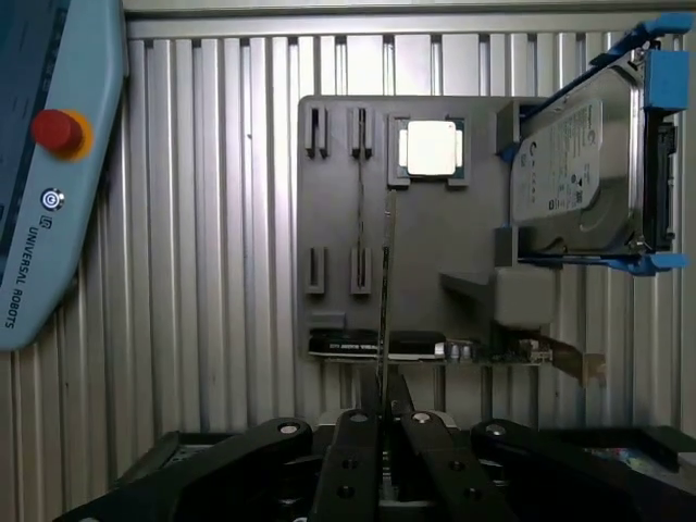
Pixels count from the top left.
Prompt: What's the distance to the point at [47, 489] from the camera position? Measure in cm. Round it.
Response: 36

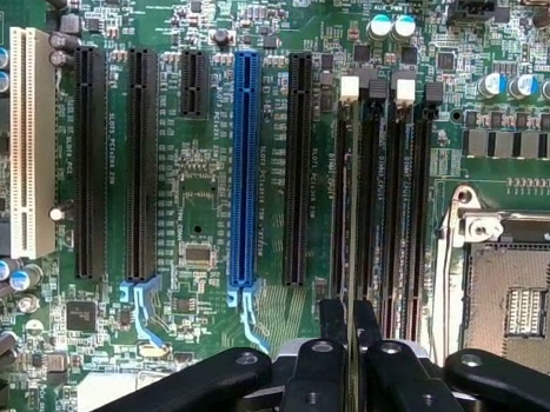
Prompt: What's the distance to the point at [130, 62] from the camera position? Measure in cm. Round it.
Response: 18

